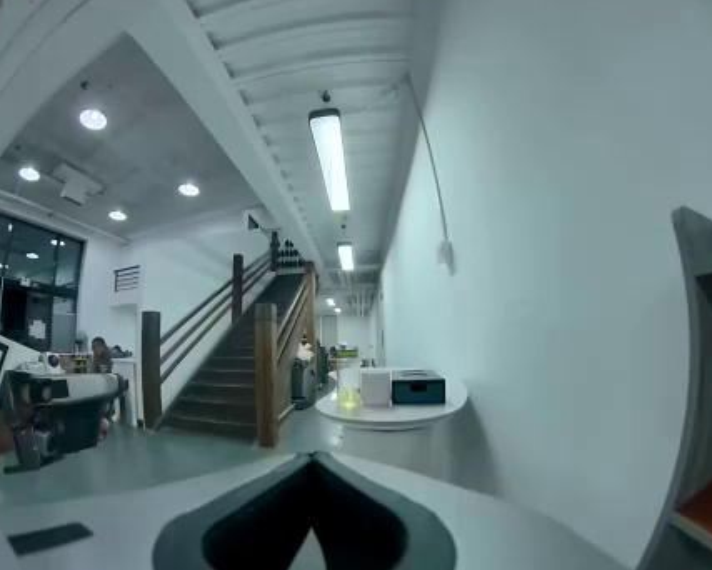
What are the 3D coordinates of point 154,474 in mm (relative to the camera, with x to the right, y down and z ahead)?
(-1508, 1404, 1184)

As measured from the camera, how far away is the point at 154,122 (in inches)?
147.08

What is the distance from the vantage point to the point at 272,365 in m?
1.984

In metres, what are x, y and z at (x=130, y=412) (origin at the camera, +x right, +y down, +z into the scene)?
(-2.635, 1.427, 1.987)

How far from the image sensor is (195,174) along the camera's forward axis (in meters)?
5.439

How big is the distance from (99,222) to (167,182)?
122.60 inches

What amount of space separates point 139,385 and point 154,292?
1.061 m

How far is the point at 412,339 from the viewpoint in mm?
2038

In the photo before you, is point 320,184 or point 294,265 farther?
point 294,265

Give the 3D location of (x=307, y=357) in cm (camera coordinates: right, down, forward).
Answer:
(-69.1, 104.9, 349.4)

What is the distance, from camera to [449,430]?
1079 mm

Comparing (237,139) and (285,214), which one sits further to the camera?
(285,214)

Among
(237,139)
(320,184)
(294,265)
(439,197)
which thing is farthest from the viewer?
(294,265)

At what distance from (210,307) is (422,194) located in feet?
10.557

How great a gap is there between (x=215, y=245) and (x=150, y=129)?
10.433 feet

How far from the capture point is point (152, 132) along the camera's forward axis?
12.898ft

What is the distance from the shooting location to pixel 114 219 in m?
5.836

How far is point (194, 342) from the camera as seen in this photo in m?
2.708

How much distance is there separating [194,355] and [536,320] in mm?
3572

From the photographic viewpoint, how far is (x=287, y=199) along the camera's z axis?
2574 millimetres

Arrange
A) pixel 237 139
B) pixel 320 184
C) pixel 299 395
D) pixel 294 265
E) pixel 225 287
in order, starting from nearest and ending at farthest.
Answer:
pixel 237 139
pixel 320 184
pixel 299 395
pixel 225 287
pixel 294 265

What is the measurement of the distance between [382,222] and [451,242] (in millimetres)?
2465
